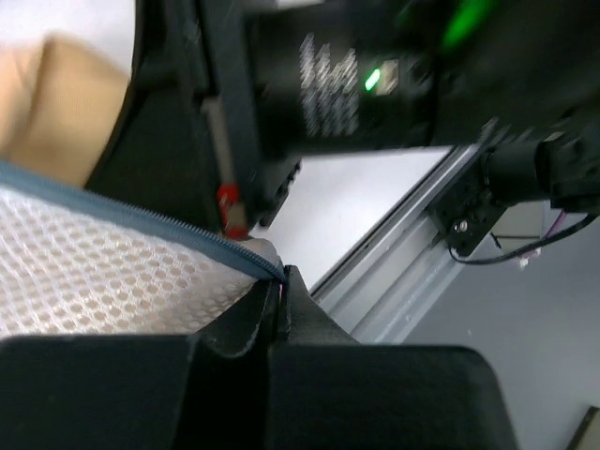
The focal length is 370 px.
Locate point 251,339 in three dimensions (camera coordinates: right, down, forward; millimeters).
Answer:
(-10, 23, 74)

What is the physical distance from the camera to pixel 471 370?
32 mm

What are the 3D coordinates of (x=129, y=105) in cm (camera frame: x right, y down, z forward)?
(-6.5, -4.7, 13.9)

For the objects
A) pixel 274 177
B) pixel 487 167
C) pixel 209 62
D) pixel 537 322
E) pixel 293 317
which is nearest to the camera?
pixel 293 317

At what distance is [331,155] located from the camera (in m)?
0.14

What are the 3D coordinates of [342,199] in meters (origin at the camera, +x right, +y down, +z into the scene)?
(0.039, -0.025, 0.324)

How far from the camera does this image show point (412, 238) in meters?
0.35

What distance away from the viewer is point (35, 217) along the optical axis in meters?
0.12

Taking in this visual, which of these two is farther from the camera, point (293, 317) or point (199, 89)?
point (199, 89)

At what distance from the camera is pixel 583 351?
463 millimetres

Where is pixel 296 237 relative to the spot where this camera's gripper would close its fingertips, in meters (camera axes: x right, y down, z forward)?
(0.004, -0.009, 0.156)

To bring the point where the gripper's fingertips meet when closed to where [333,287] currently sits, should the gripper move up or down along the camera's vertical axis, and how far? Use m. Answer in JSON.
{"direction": "down", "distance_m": 0.034}

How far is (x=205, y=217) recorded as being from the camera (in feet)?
0.49

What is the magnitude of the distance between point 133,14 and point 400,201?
10.45 inches

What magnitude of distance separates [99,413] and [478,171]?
0.41m

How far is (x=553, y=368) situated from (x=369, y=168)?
34.6 cm

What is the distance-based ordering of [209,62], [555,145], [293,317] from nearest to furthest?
[293,317] < [209,62] < [555,145]

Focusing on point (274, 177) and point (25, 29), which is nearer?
point (274, 177)

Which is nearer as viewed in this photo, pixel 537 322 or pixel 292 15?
pixel 292 15

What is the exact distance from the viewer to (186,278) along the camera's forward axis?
0.13 meters

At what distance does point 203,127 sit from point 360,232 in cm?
23.1

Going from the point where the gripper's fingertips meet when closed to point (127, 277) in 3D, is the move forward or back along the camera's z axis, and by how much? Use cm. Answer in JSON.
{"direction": "back", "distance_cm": 2.2}

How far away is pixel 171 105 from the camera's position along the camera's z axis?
138mm

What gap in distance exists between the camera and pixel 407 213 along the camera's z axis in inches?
13.83

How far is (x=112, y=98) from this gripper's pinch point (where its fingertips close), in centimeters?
14.3

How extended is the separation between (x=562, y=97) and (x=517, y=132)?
1.6 centimetres

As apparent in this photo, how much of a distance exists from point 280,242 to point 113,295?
0.18 meters
